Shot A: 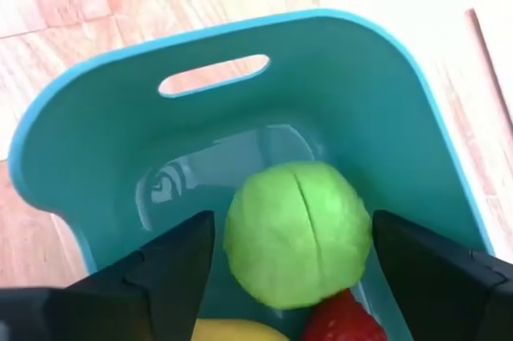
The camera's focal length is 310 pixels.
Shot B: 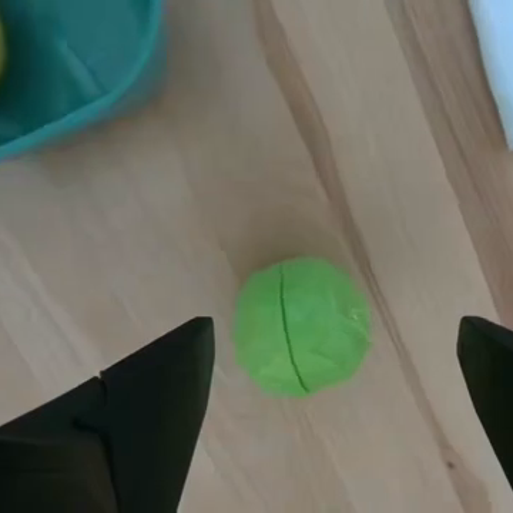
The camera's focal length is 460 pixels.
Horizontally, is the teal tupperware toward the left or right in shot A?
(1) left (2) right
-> 1
